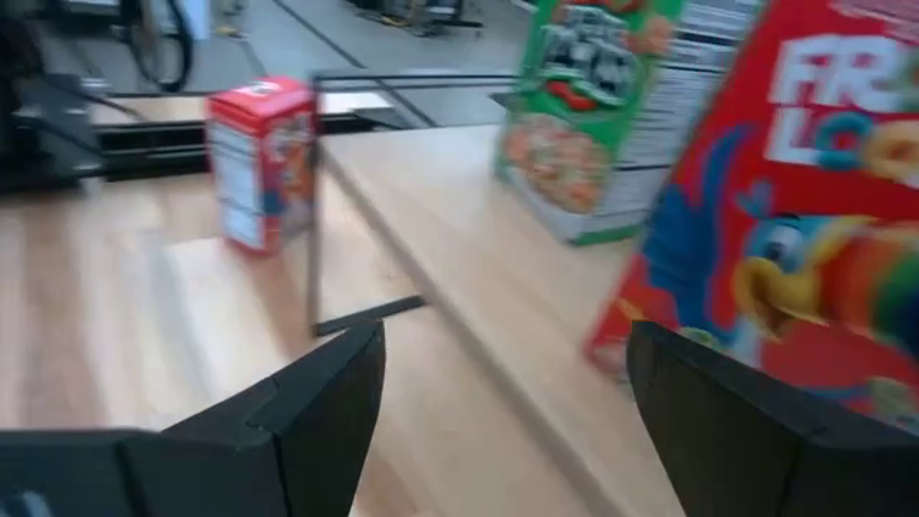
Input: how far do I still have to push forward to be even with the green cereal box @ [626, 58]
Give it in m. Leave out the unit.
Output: 0.089
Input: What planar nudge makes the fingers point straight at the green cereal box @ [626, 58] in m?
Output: right: 0.048 and up: 0.066
